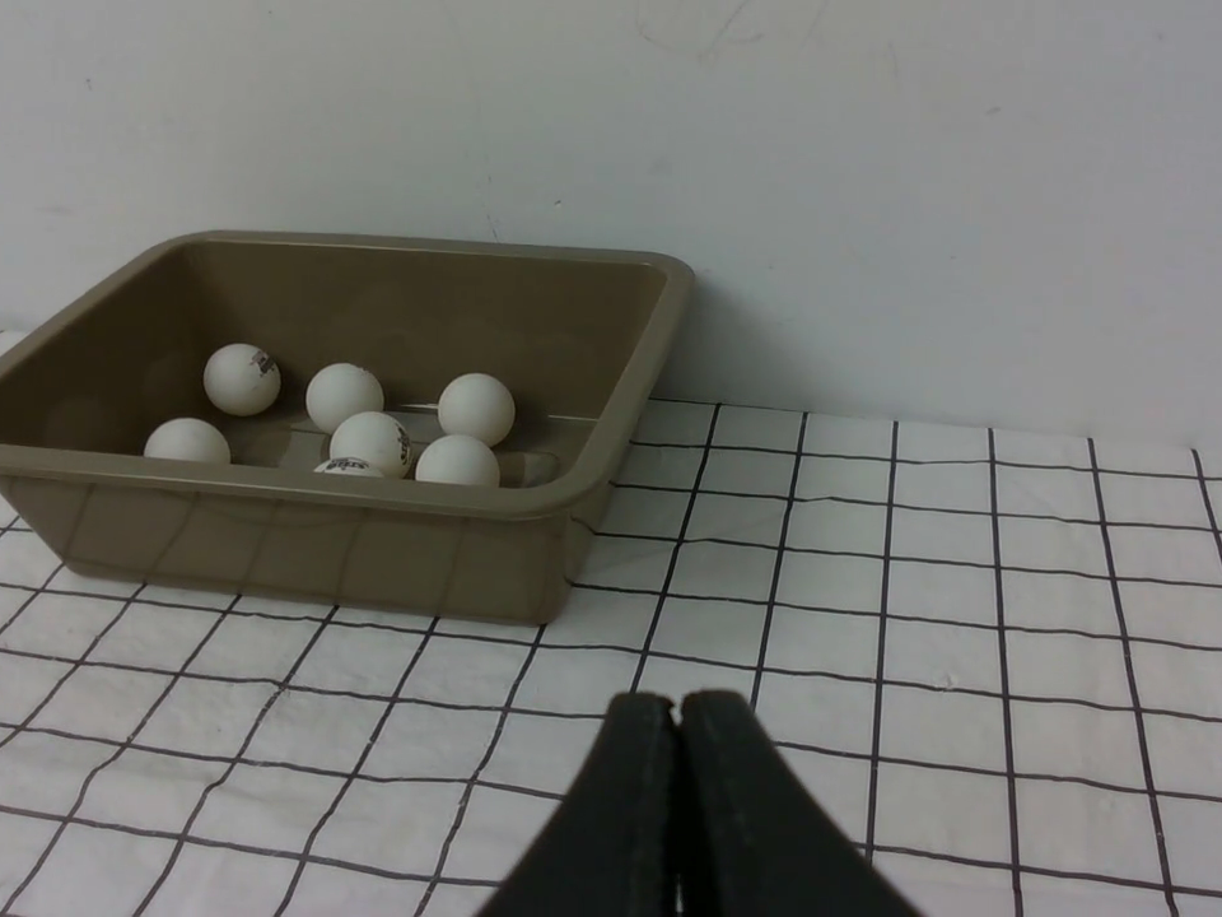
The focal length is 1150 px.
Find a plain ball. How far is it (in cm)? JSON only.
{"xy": [238, 373], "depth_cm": 62.7}
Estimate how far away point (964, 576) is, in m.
0.516
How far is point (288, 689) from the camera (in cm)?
47.7
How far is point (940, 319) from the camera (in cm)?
58.2
